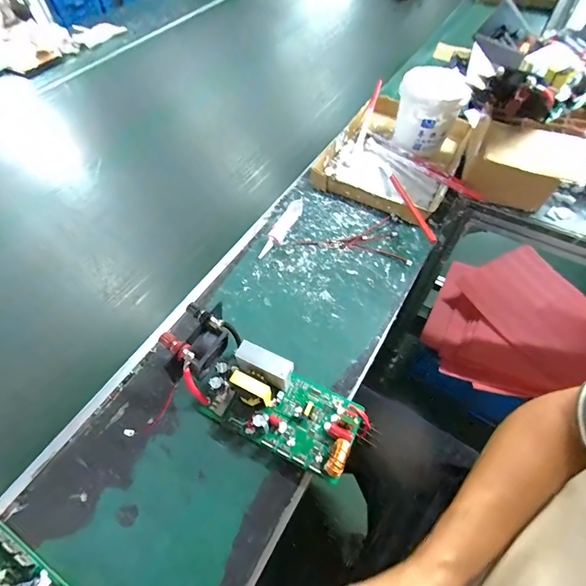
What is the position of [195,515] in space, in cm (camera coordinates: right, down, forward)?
(-10.8, 24.9, 36.9)

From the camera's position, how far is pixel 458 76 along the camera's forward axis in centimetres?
63.2

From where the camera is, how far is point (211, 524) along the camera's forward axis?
14.34 inches

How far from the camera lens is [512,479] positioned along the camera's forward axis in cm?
32.8

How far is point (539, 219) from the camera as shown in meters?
0.585

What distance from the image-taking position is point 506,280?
100.4 cm

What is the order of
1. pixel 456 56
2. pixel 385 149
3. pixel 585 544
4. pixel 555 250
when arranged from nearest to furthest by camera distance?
pixel 585 544, pixel 555 250, pixel 385 149, pixel 456 56

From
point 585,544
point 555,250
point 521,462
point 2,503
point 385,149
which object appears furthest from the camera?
point 385,149

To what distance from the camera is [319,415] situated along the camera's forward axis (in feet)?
1.357

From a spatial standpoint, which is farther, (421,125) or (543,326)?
(543,326)

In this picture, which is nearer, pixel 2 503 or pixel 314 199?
pixel 2 503

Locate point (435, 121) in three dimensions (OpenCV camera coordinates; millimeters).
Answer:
(272, -328, 631)

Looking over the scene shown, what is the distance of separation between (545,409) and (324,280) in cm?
31.6

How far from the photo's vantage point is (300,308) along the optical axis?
0.502 m

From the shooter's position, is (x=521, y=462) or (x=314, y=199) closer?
(x=521, y=462)

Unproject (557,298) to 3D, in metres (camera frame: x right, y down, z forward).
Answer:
(0.741, 0.015, 0.924)

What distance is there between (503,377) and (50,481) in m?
0.952

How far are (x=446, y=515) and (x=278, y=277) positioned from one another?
365mm

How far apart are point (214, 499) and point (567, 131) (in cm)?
69.7

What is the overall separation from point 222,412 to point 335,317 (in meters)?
0.204

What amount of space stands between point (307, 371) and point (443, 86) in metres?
0.637

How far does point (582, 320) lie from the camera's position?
2.931ft

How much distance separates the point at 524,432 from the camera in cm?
34.4
